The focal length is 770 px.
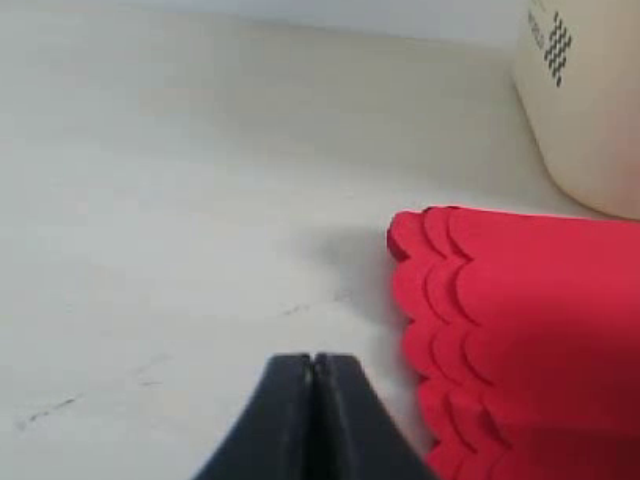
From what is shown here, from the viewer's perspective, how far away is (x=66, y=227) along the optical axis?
416mm

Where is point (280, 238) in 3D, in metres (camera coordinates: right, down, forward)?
(-0.022, -0.001, 0.426)

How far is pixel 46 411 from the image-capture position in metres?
0.32

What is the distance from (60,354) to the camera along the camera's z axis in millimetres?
347

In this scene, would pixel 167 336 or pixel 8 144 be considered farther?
pixel 8 144

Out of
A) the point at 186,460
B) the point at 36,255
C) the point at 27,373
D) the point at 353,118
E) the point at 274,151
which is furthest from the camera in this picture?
the point at 353,118

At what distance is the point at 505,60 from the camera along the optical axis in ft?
2.10

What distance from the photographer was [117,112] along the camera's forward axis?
0.52 metres

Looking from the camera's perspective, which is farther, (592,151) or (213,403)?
(592,151)

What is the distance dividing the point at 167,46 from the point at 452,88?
22.5 cm

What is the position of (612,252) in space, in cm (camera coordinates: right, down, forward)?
(15.4, 0.6, 41.1)

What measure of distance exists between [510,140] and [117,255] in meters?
0.28

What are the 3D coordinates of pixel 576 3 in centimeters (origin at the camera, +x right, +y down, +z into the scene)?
(15.1, -13.9, 45.3)

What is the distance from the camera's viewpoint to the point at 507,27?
65.4 cm

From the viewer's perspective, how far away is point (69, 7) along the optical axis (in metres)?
0.64

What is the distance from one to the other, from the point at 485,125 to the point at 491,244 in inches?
6.77

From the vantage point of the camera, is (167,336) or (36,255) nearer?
(167,336)

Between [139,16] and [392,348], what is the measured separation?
1.332 ft

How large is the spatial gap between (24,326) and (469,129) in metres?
0.33

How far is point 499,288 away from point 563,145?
0.14 meters

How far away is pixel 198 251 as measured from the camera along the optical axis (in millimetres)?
410

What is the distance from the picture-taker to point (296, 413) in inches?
3.79

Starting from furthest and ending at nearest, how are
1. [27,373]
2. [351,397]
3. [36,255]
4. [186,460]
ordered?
[36,255] > [27,373] > [186,460] > [351,397]
